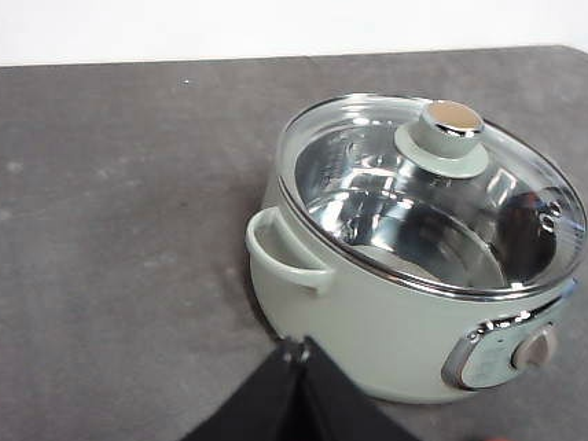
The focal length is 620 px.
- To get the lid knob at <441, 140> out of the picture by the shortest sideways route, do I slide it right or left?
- Right
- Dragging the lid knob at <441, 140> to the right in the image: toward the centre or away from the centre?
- Away from the centre
